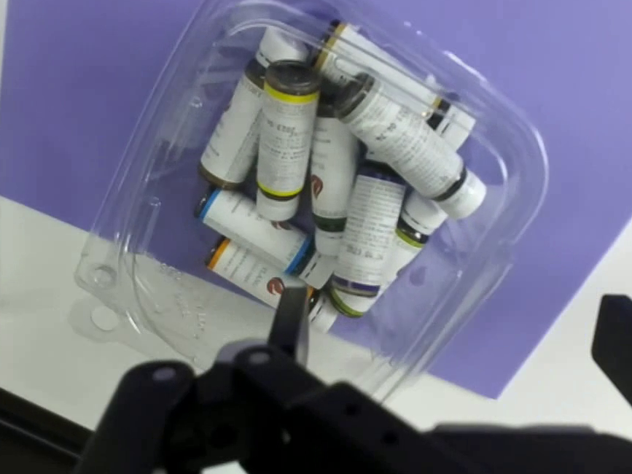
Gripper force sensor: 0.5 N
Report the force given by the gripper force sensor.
The gripper force sensor reads 0.5 N.

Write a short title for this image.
Small bottles in a clear container

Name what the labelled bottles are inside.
A clear plastic container

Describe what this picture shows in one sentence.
A clear plastic container holding a pile of small labelled bottles sits partly on a purple surface, with black gripper parts visible at the bottom of the view.

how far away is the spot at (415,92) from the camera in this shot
242 millimetres

